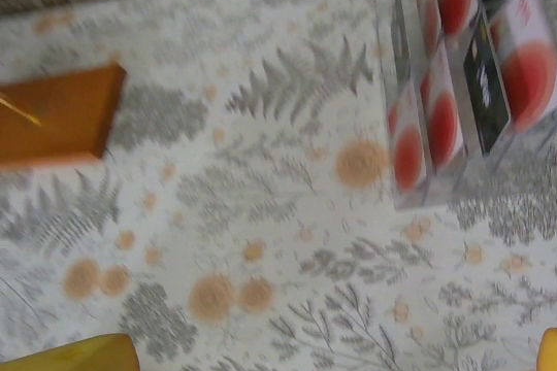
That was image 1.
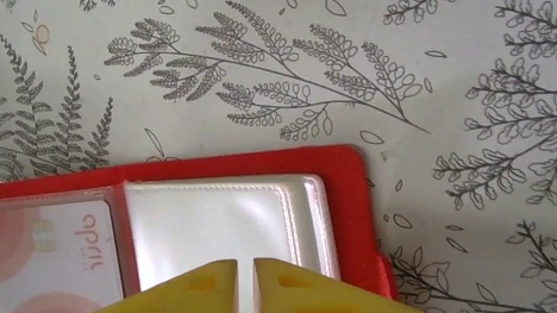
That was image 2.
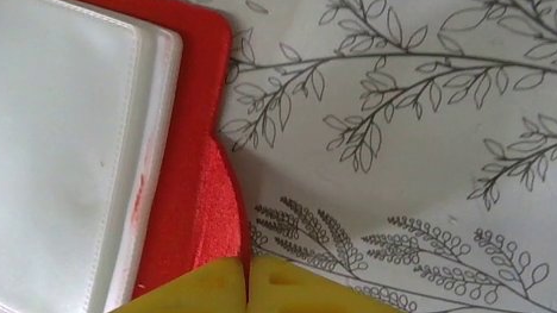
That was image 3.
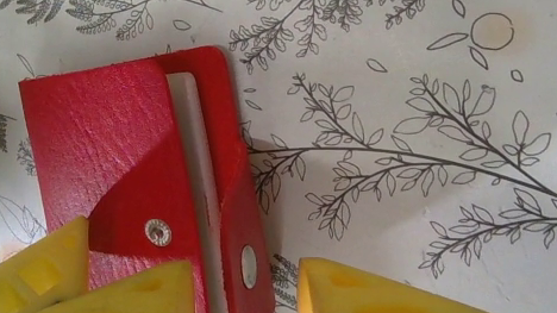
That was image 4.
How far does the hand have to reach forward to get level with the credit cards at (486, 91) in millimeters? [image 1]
191mm
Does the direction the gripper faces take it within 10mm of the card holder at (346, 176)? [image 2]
Nope
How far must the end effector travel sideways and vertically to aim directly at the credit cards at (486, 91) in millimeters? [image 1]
98mm to the right / 25mm up
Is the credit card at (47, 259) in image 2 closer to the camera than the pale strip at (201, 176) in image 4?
Nope
